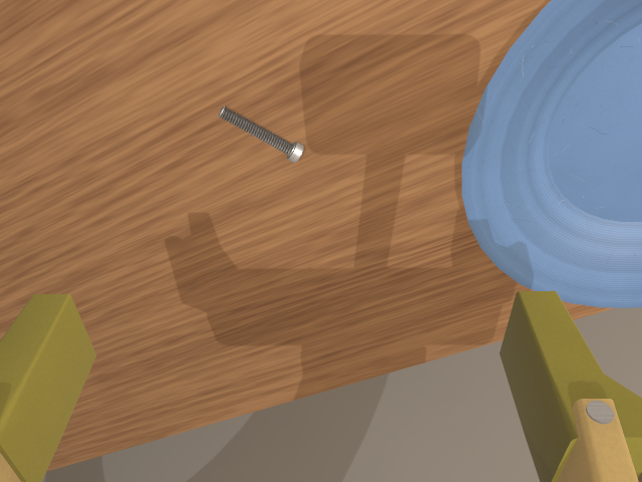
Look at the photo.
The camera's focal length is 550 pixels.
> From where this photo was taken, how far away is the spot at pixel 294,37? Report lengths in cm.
roughly 19.0 centimeters
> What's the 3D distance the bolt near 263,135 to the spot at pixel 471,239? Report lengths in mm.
roughly 107 millimeters
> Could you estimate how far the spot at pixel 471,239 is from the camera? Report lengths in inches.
roughly 9.8 inches
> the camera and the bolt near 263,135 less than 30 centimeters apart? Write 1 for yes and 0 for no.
1
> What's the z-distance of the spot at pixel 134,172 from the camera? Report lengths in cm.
roughly 22.7 centimeters
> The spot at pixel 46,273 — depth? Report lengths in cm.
roughly 26.7 centimeters
